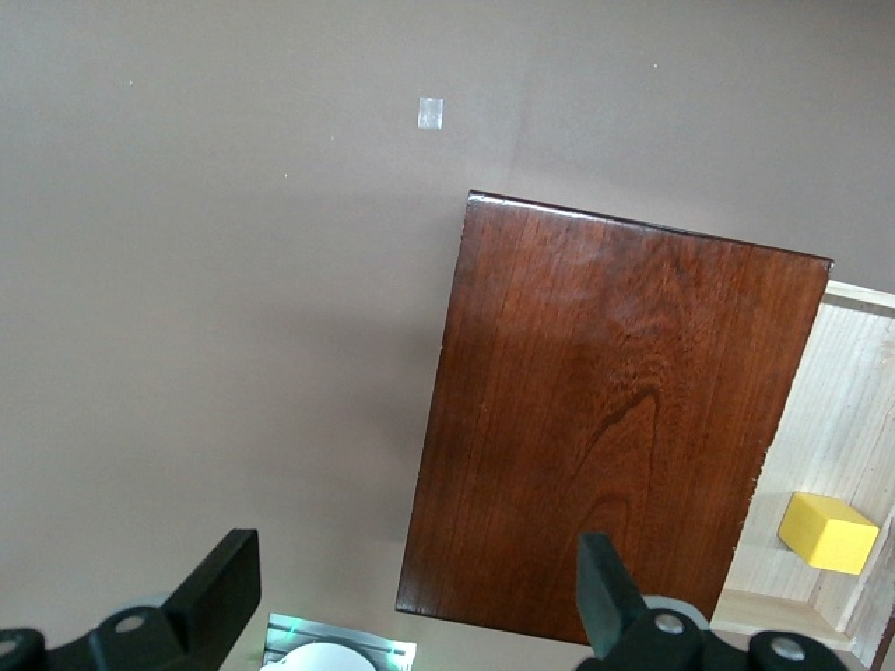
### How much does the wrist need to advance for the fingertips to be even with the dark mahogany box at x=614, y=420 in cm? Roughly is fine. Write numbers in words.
twenty-four centimetres

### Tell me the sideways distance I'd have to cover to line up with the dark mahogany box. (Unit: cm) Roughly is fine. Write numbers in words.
thirteen centimetres to the right

